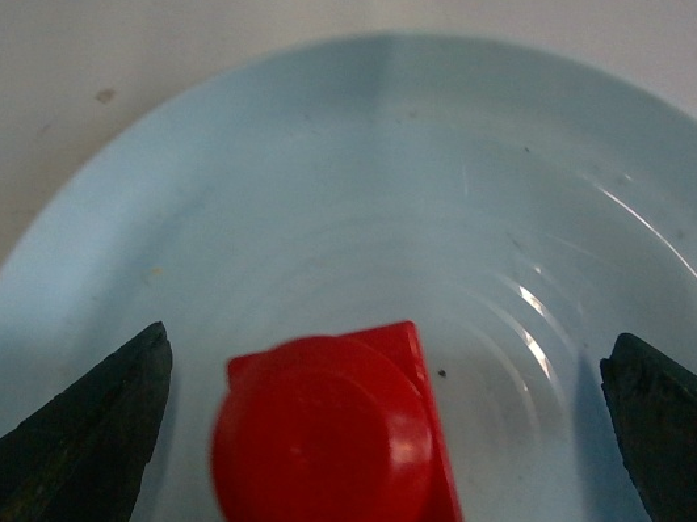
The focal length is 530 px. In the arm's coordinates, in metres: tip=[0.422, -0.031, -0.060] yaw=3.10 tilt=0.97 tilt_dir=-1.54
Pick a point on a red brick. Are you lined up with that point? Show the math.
Red brick: at (331, 429)
Where the gripper would land if lowered vertically: (388, 342)
Gap right in the picture ≈ -0.006 m
Gap up in the picture ≈ -0.017 m
Picture right, in the arm's axes = (cos(yaw), sin(yaw)) = (cos(3.10), sin(3.10)) = (-0.999, 0.042)
Picture up, in the arm's axes = (-sin(yaw), cos(yaw)) = (-0.042, -0.999)
Move = gap right × picture right + gap up × picture up = -0.006 × (-0.999, 0.042) + (-0.017) × (-0.042, -0.999) = (0.007, 0.017) m
Goal = tip + move = (0.422, -0.031) + (0.007, 0.017) = (0.429, -0.014) m
Distance to move = √(0.007² + 0.017²) = 0.018 m
Lined up (within 0.02 m)? 0.018 < 0.02, so yes
